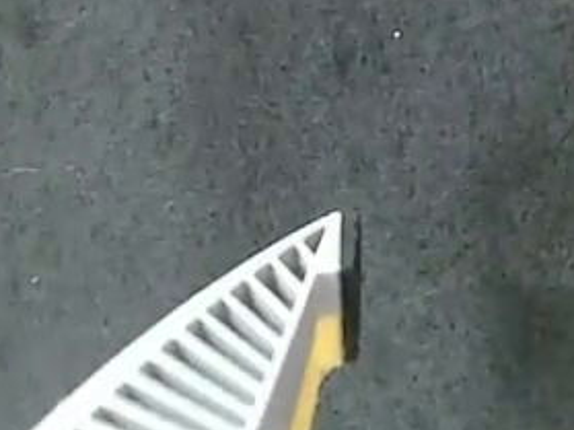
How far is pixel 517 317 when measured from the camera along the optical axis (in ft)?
0.438

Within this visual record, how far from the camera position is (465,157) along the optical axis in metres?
0.137

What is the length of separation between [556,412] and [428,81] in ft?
0.170

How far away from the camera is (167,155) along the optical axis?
159 mm

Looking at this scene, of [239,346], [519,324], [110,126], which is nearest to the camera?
[239,346]

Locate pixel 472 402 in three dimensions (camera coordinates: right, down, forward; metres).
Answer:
(0.027, 0.027, 0.136)

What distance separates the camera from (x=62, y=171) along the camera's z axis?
16.8 cm

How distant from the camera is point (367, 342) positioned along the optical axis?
0.469 ft

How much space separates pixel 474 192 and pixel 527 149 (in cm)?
1.0

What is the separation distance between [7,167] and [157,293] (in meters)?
0.038

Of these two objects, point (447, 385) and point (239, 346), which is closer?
point (239, 346)

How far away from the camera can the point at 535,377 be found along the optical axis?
13.2 centimetres

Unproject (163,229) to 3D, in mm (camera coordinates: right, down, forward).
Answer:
(-20, 2, 158)

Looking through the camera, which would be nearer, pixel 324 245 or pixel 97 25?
pixel 324 245

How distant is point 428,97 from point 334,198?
2.2cm

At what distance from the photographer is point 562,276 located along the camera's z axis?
13.1cm

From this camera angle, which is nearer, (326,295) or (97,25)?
(326,295)

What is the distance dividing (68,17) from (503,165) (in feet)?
0.271

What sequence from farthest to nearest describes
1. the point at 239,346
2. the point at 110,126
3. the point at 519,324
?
the point at 110,126 → the point at 519,324 → the point at 239,346

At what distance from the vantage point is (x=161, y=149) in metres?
0.159

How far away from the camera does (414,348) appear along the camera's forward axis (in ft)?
0.459

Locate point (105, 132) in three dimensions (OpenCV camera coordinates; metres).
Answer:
(-0.031, -0.014, 0.164)
